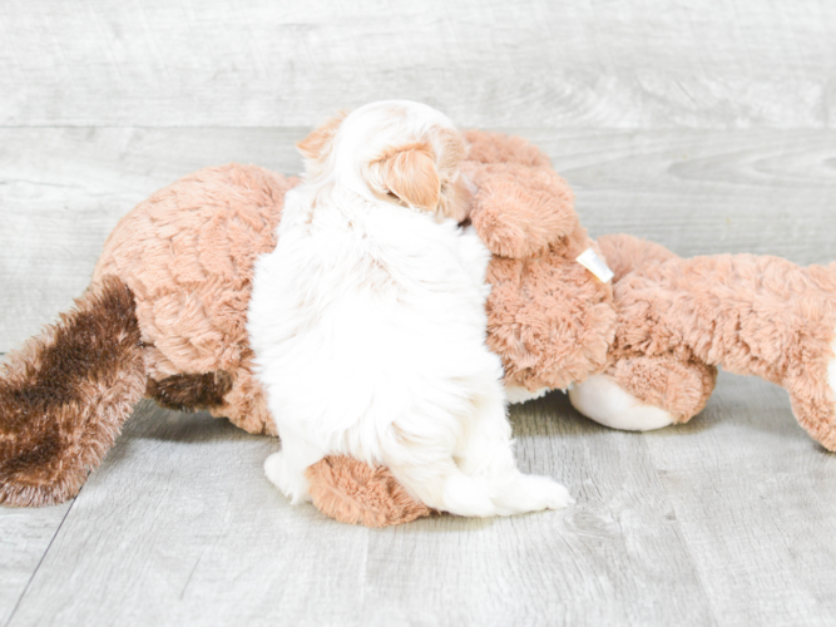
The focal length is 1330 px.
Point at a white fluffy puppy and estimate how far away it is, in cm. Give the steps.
Location: (386, 320)
Opposite edges: (345, 117), (428, 504)
Span in pixels = sqrt((428 - 345)^2 + (504 - 117)^2) = 396 px
Physical span: about 22.6 cm
Depth = focal length * physical span / span in pixels = 1330 * 22.6 / 396 = 75.9 cm
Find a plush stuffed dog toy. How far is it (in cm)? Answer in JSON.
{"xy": [533, 335], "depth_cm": 82.2}
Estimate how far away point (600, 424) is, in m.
0.894
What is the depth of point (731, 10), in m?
0.960
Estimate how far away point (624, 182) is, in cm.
98.7
